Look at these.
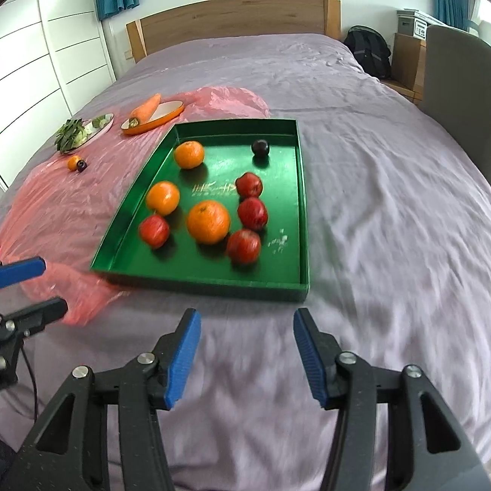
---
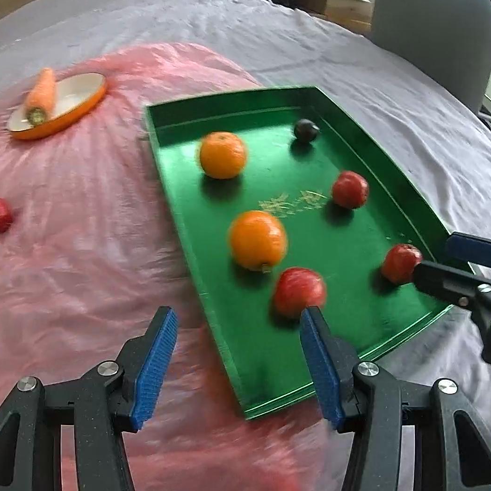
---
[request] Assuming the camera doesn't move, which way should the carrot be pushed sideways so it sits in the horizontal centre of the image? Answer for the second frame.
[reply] Right
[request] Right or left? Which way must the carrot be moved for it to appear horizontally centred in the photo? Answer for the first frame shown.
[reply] Right
